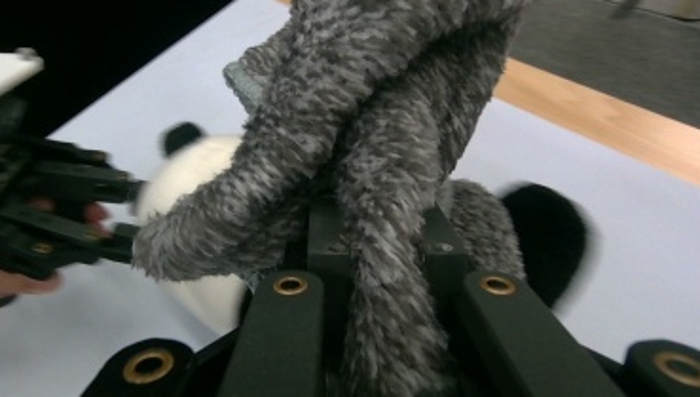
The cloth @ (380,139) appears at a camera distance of 9 cm.
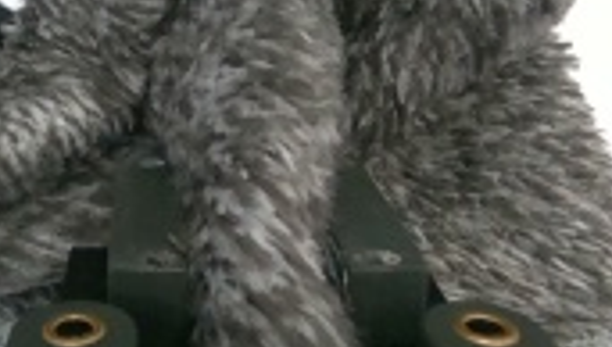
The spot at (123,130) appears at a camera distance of 11 cm.
